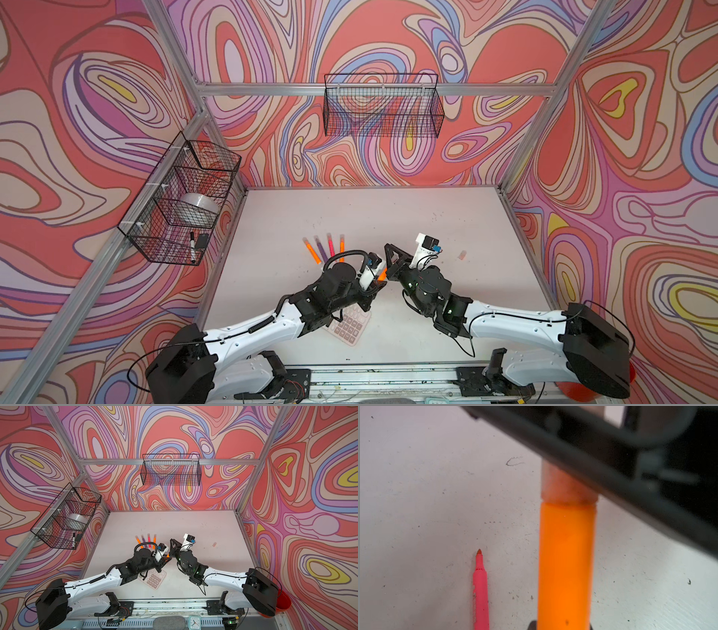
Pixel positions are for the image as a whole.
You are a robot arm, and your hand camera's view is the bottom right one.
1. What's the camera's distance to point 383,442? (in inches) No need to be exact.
About 15 in.
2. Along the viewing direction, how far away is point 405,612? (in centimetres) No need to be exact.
Estimated at 25 cm.
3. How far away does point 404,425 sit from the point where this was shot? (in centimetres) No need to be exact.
Looks like 39 cm.
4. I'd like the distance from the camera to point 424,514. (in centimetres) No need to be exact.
The depth is 31 cm.
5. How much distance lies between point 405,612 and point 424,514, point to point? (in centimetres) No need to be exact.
~11 cm
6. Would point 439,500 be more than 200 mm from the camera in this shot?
Yes.
